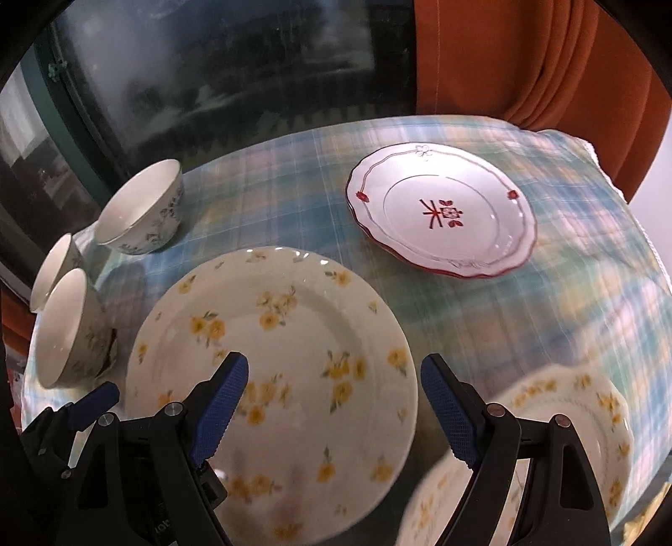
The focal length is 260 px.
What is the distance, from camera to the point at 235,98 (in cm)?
38.0

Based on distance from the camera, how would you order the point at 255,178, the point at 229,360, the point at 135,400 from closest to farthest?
the point at 229,360
the point at 135,400
the point at 255,178

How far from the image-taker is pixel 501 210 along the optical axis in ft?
0.665

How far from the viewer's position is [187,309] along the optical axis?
0.173 metres

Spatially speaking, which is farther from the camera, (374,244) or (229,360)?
(374,244)

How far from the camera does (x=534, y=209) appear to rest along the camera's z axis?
220 mm

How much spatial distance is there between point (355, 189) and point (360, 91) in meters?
0.376

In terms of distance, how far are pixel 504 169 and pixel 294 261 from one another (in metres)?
0.293

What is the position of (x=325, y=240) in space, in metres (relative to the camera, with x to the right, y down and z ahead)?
(-0.008, -0.041, 0.224)

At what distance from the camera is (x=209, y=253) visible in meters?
0.234

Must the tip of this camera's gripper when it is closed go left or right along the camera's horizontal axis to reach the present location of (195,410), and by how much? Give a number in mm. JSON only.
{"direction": "left", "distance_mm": 46}

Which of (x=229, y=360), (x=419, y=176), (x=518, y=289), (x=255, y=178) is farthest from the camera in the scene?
(x=255, y=178)

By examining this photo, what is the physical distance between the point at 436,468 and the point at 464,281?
14.2cm

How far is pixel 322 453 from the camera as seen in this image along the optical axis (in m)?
0.129

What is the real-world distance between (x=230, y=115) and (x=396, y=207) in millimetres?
426

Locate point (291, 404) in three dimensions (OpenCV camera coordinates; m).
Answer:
(-0.027, 0.075, 0.153)

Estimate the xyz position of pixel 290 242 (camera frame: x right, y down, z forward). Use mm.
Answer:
(-40, -41, 228)

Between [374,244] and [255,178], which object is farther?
[255,178]

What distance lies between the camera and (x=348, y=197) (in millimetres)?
202

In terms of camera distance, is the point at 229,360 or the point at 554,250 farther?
the point at 554,250

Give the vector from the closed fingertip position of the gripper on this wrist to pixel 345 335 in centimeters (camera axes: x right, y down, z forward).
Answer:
(0.6, -0.8, 2.5)

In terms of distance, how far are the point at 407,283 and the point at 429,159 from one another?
14.7 cm

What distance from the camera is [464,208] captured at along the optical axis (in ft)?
0.719

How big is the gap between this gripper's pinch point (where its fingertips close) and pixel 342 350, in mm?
26

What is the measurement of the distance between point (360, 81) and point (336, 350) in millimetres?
507

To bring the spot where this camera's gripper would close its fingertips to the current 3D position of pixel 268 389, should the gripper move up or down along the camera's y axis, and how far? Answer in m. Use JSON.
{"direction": "down", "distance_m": 0.032}

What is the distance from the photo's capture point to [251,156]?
0.994ft
